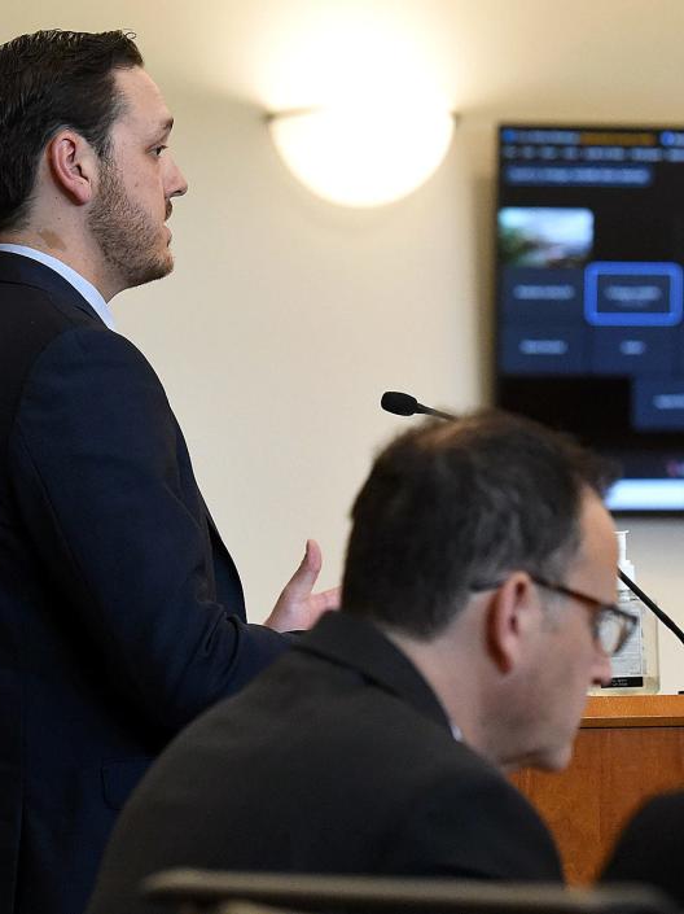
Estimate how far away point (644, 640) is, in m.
5.16
